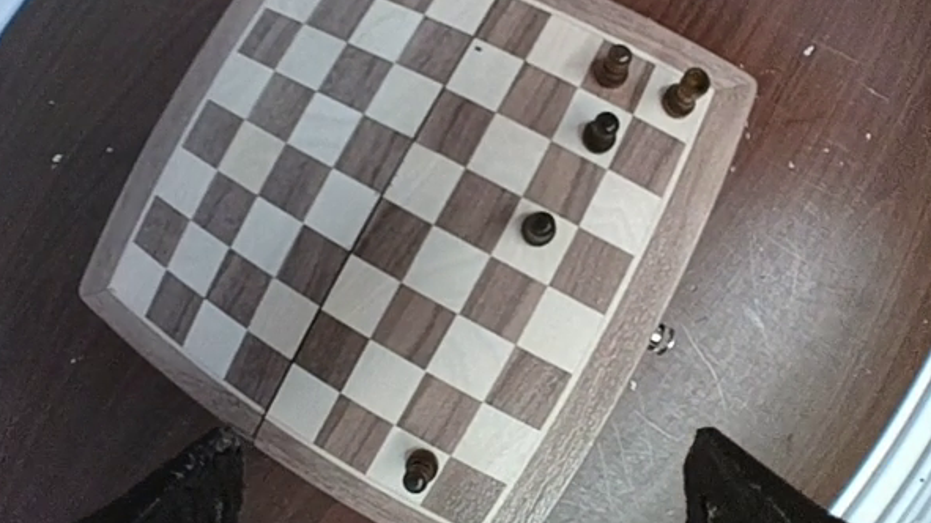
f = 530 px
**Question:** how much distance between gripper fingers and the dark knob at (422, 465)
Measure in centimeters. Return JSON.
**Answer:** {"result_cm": 14}

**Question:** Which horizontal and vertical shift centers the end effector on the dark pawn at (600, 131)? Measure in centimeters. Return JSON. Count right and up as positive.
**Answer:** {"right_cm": 6, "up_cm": 2}

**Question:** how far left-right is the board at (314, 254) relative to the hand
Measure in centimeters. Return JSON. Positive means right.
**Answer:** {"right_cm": -7}

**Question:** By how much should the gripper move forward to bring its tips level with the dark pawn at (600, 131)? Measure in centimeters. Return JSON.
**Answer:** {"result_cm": 15}

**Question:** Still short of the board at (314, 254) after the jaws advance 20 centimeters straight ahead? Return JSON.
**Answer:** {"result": false}

